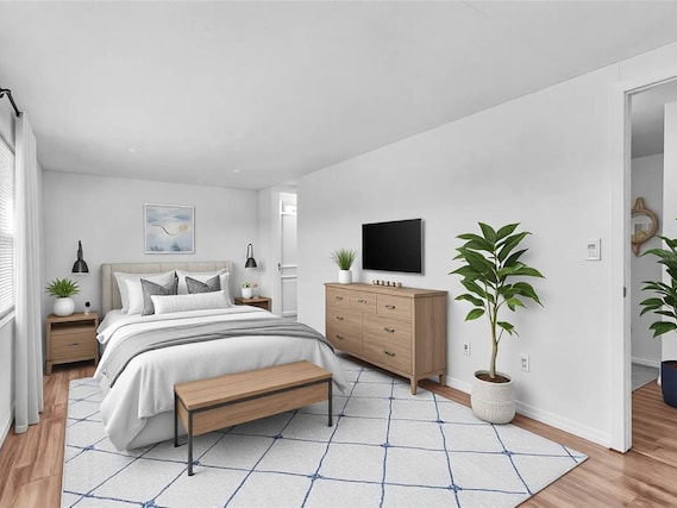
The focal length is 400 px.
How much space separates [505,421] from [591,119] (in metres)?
2.11

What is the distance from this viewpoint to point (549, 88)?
112 inches

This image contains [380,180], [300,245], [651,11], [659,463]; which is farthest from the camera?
[300,245]

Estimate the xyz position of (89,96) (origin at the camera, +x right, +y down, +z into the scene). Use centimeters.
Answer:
(-175, -111, 271)

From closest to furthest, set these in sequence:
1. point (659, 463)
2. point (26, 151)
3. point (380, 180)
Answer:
point (659, 463) < point (26, 151) < point (380, 180)

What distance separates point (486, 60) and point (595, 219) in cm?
123

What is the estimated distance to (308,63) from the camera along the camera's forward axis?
7.68 ft

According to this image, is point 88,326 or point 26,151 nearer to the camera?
point 26,151

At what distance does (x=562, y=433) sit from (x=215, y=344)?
2469mm

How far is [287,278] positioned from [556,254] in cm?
449

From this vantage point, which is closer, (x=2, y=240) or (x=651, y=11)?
(x=651, y=11)

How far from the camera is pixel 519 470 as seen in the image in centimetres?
229

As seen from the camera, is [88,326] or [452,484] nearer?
[452,484]

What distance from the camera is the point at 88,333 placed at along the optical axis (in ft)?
14.4

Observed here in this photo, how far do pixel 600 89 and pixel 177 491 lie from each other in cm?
345

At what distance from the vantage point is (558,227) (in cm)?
282

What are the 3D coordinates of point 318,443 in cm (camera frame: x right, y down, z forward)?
(-14, 124, 258)

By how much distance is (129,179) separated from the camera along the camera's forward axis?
536 centimetres

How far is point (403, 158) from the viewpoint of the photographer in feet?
13.1

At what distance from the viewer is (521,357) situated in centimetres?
304

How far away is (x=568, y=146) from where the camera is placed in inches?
109

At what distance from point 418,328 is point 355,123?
186 centimetres

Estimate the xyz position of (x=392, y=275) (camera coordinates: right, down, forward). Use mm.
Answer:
(558, 225, 4189)
